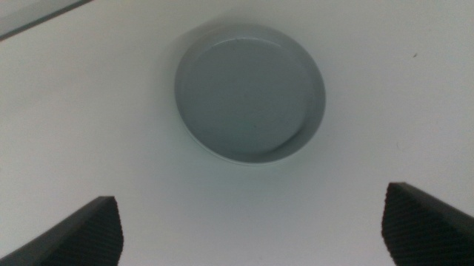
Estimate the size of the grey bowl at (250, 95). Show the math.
Physical size ≈ 19.0 cm
Opposite edges: (175, 94), (324, 94)
Size in the image = 324 - 175 = 149 px
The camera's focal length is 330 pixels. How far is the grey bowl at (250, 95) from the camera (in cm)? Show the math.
Distance = focal length · physical size / size in the image = 330 · 19.0 / 149 = 42.1 cm
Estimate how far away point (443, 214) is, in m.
0.089
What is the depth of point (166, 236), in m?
0.362
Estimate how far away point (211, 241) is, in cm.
36.6
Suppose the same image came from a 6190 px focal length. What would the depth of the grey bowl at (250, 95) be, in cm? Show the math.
Distance = focal length · physical size / size in the image = 6190 · 19.0 / 149 = 789.3 cm
